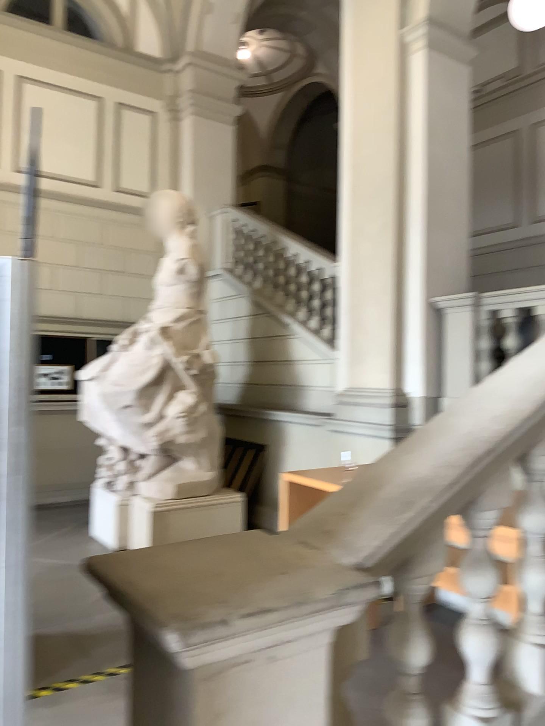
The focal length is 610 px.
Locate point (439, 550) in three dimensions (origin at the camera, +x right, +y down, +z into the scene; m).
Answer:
(0.41, 0.47, 1.47)

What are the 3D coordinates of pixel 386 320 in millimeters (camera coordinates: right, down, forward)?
(941, -284, 4969)

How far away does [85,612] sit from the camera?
13.1 feet

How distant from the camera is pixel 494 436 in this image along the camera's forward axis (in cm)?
152

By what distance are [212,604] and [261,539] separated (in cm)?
38

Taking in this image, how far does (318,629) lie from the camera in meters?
1.13

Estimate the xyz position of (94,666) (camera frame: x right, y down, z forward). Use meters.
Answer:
(-1.00, 1.76, 3.42)

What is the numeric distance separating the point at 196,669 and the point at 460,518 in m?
0.82

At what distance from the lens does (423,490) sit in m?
1.42

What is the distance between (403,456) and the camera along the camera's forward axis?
1.60 meters

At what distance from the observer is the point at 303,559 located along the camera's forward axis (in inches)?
49.4

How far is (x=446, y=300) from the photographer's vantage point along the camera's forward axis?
4820 millimetres

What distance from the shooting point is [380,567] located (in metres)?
1.36

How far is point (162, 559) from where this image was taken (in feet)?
4.09

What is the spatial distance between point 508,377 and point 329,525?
80cm

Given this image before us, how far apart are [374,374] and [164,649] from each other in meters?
4.11
